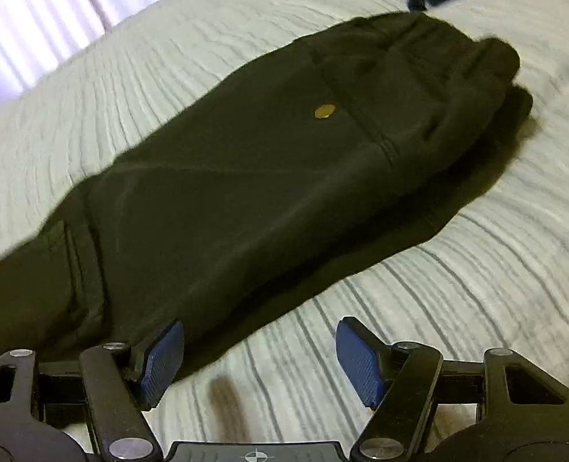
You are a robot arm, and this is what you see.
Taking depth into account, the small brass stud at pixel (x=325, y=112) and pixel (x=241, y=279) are 0.137 m apart.
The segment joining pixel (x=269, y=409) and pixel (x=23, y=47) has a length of 1.650 m.
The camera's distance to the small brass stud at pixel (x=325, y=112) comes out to 0.270 m.
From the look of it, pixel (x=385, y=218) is 0.203 m from the camera.
